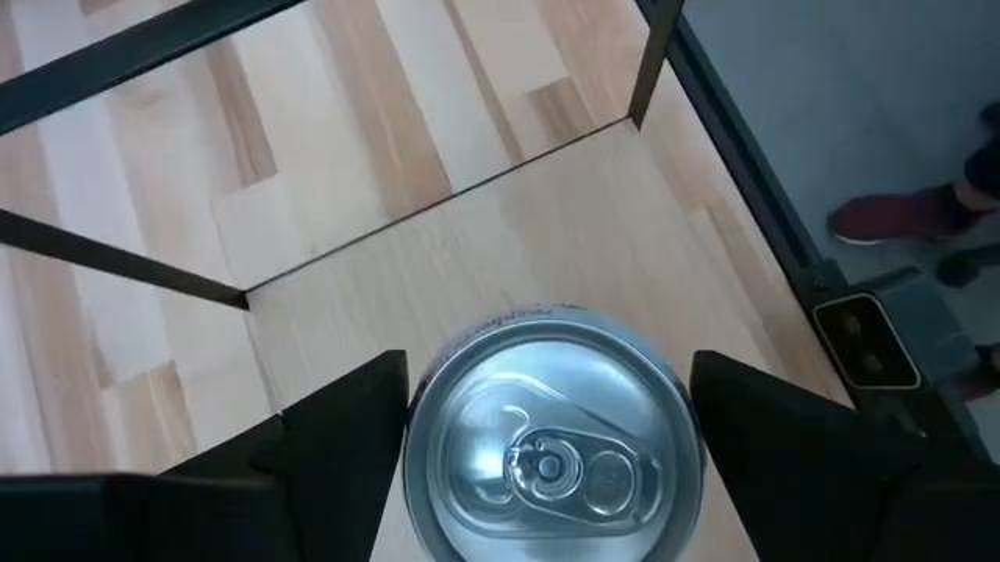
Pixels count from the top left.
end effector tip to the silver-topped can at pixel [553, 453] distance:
0.7 inches
